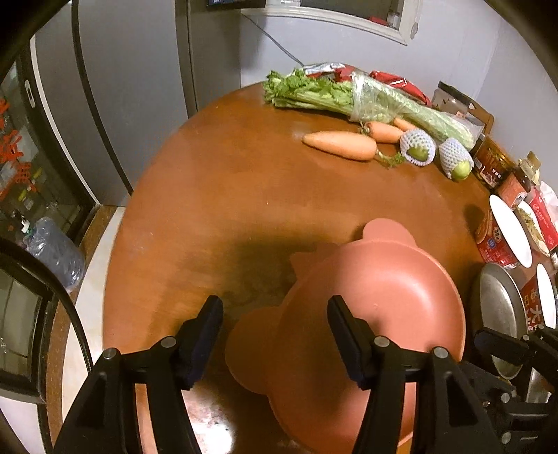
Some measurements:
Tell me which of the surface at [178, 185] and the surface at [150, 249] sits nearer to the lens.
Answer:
surface at [150, 249]
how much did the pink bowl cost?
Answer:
can't tell from a photo
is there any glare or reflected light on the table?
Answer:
yes, there's a bright reflection on the shiny tabletop near the bottom of the photo.
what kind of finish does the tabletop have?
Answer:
smooth, shiny brown
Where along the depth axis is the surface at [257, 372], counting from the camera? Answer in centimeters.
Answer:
9.4
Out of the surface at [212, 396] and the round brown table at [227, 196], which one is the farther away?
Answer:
round brown table at [227, 196]
